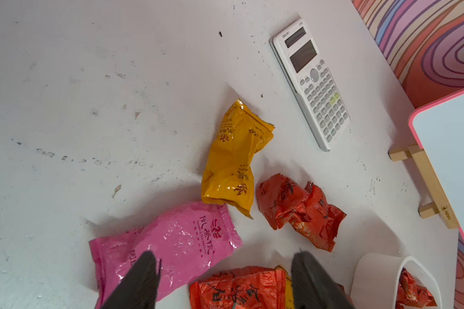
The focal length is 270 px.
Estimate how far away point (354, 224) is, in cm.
41.9
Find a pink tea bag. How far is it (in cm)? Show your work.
Pixel: (192, 238)
Edge pixels: (149, 224), (174, 289)
Size in the image = sqrt((174 - 149)**2 + (289 - 224)**2) = 70 px
Actual size ~ 5.4 cm
Depth = focal length * actual size / size in the image = 270 * 5.4 / 70 = 20.8 cm
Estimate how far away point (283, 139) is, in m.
0.349
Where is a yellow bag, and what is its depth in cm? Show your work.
Pixel: (245, 134)
Edge pixels: (224, 203), (250, 110)
Size in the image = sqrt((250 - 224)**2 + (203 - 110)**2) = 97 px
Actual size ~ 9.0 cm
Depth = focal length * actual size / size in the image = 270 * 9.0 / 97 = 25.1 cm
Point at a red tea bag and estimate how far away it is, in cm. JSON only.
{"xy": [237, 301], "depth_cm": 24.1}
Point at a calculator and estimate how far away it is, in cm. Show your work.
Pixel: (301, 61)
Edge pixels: (286, 28), (338, 137)
Size in the image = sqrt((338 - 286)**2 + (137 - 28)**2) = 121 px
Actual size ~ 16.5 cm
Depth = focal length * actual size / size in the image = 270 * 16.5 / 121 = 36.8 cm
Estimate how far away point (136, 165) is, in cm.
23.7
